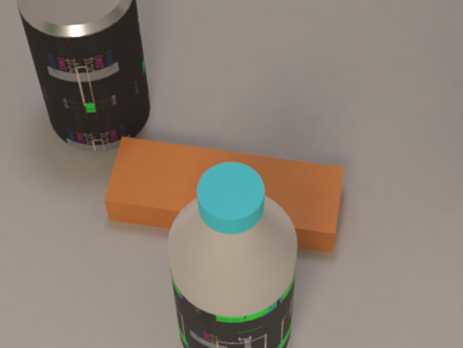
The distance between the lens and the block near (178, 169) is 635 millimetres.
Between the spot at pixel (215, 271) and the bottle near (233, 264), the distance is 10 millimetres.
Looking through the camera, the bottle near (233, 264) is about 479 millimetres away.
Measured from the camera, the farther of the spot at pixel (64, 243) and the spot at pixel (214, 238) is the spot at pixel (64, 243).
